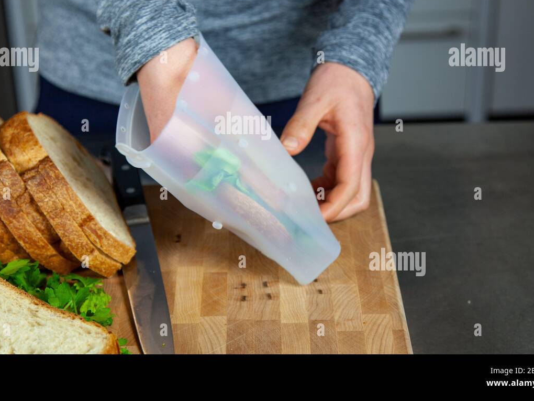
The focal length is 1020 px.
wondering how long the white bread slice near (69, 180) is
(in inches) about 5.9 in
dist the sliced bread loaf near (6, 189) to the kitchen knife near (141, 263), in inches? about 4.9 in
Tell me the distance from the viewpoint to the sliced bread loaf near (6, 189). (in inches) about 31.6 in
